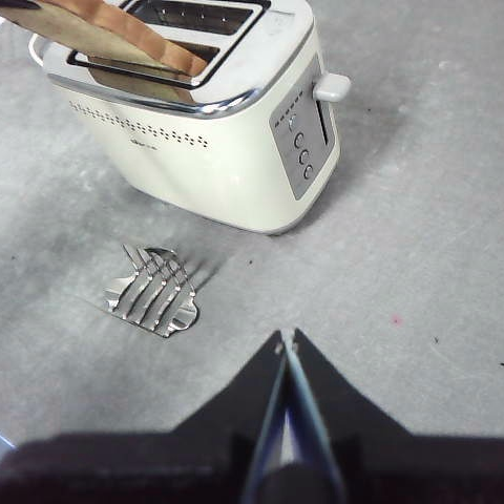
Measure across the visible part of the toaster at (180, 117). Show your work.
Real size: about 24.1 cm
Edges: (79, 117), (333, 117)
Size in pixels = 333 - 79 = 254 px
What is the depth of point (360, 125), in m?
0.545
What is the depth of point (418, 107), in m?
0.540
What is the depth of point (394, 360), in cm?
39.4
